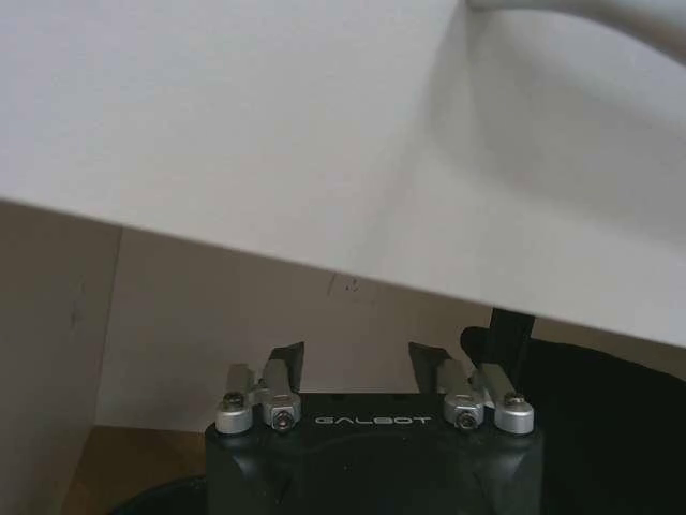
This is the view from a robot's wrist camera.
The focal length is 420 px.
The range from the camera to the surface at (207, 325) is 61.9 cm.
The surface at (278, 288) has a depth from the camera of 63.1 cm.
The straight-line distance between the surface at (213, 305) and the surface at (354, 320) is 22.0 cm.
